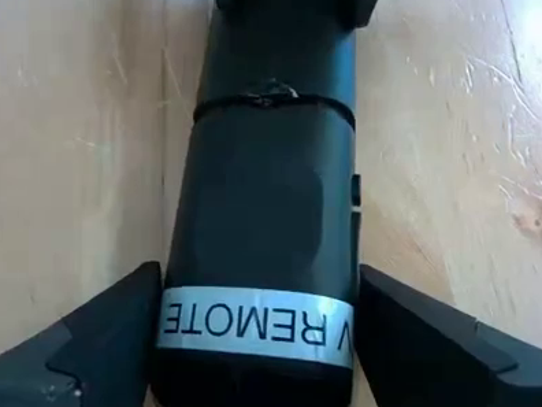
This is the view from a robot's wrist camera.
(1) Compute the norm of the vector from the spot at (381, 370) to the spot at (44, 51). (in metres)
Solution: 0.126
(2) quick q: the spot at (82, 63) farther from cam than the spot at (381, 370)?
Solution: Yes
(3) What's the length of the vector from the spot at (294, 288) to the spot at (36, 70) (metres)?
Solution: 0.101
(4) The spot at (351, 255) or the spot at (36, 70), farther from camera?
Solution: spot at (36, 70)
